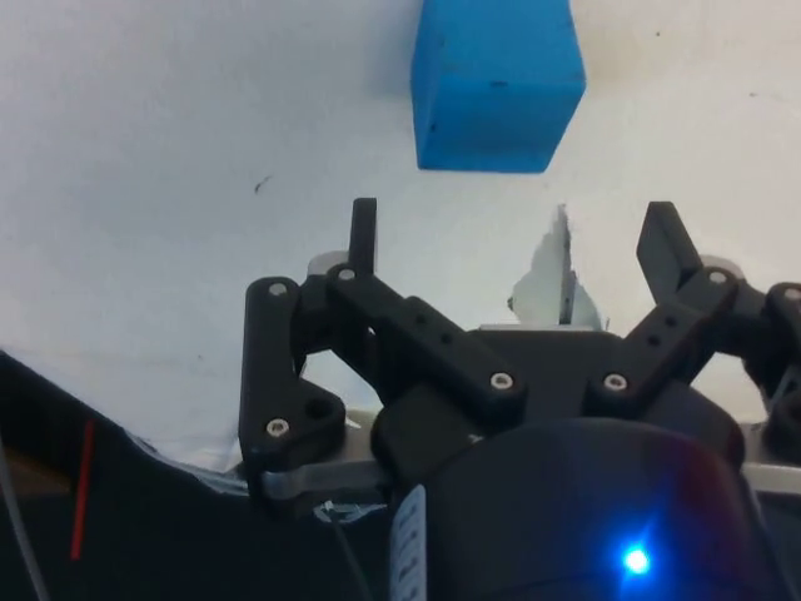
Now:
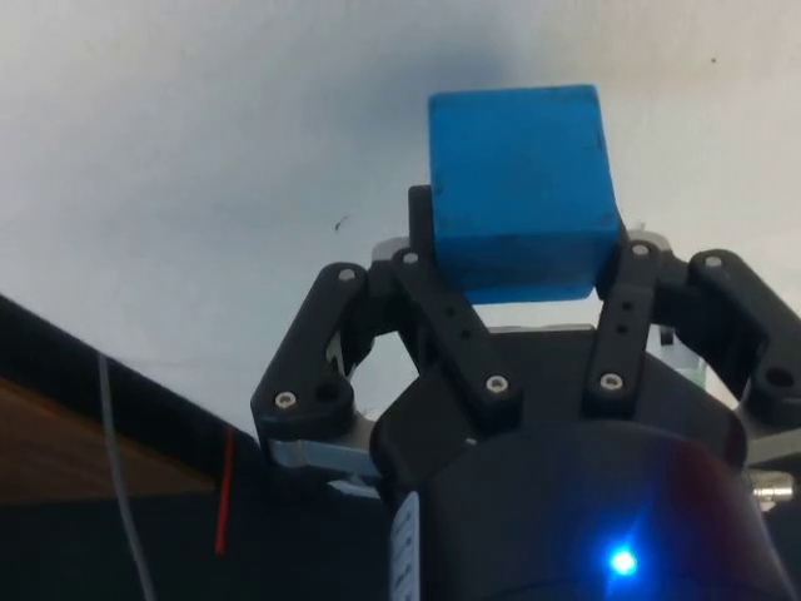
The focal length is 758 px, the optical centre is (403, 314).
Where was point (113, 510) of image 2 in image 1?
out of view
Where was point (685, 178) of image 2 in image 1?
[613, 156]
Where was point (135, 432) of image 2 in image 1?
out of view
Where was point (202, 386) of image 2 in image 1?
[76, 368]
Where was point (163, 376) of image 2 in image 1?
[32, 356]
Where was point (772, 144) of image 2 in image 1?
[698, 126]
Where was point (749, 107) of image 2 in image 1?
[684, 85]
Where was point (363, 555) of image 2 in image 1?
[236, 555]
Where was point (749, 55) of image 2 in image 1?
[693, 31]
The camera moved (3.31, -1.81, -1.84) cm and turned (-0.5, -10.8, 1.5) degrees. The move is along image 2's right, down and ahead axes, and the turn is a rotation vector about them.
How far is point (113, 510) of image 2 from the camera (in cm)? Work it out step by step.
In image 1: out of view, so can't triangulate
Depth: about 110.3 cm
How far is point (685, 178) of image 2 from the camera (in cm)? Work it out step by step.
In image 1: (613, 156)
Lens distortion: small
Corrected for the turn = (613, 156) rotated by (0.5, 10.8, -1.5) degrees = (773, 129)
Shift in x = 773 - 685 = 88 px
Pixels from centre = 773 - 403 = 370 px
Depth = (focal length * move right - pixels from centre * move ahead) / shift = (758 * 3.31 - 370 * (-1.84)) / 88 = (2508.98 - (-680.8)) / 88 = 3189.78 / 88 = 36.2 cm
